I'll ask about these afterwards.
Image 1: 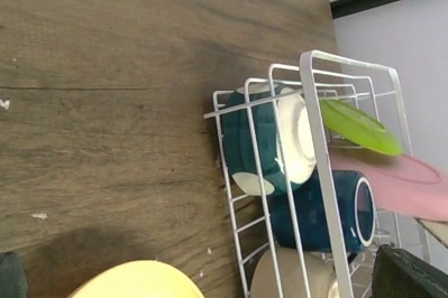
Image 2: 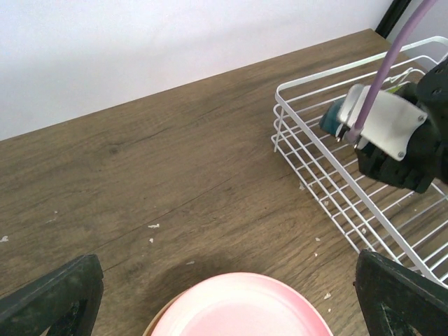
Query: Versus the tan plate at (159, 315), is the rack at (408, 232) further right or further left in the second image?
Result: right
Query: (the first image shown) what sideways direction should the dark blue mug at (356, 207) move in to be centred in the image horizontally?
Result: left
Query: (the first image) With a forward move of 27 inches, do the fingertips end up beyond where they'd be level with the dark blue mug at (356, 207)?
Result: yes
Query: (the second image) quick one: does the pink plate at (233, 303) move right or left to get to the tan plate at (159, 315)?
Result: left
